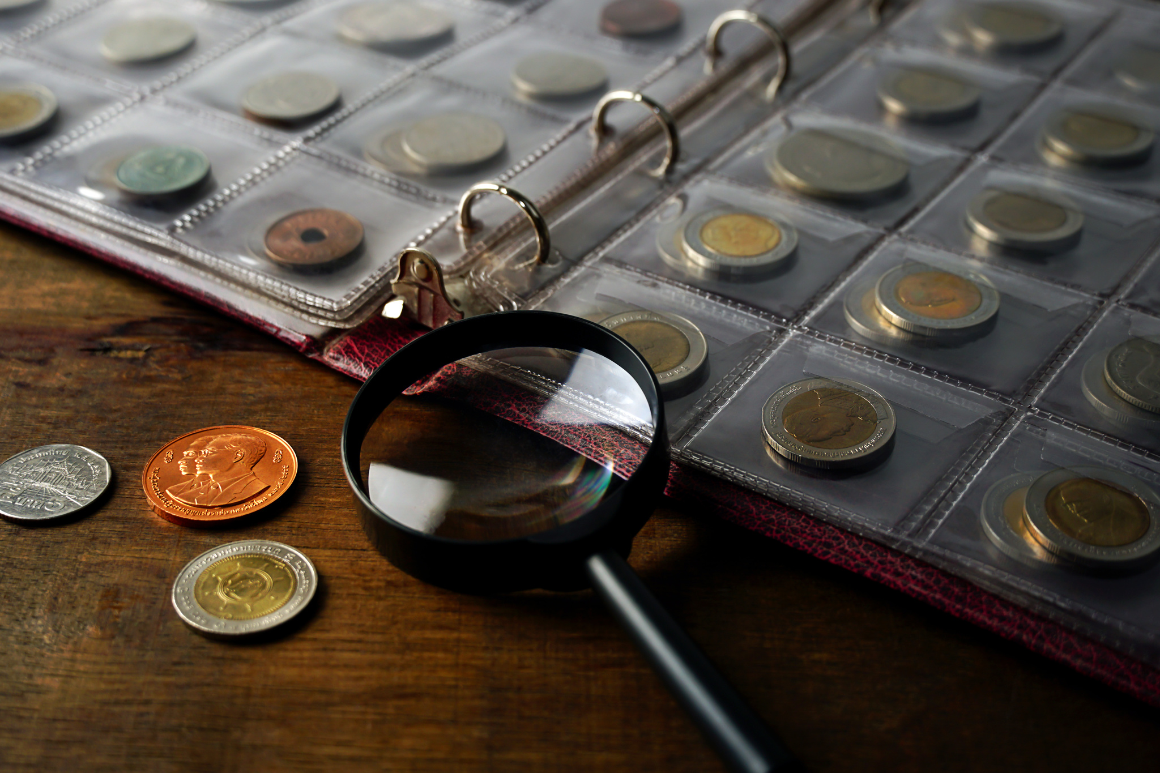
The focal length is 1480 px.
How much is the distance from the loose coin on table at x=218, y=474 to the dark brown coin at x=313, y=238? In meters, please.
0.065 meters

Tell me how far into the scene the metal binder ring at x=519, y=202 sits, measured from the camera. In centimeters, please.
31.0 centimeters

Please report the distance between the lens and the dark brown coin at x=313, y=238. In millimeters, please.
328 millimeters

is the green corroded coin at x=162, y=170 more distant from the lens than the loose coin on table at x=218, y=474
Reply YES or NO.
YES

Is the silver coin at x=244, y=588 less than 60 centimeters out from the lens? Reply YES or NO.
YES

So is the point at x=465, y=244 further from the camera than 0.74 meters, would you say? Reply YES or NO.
NO

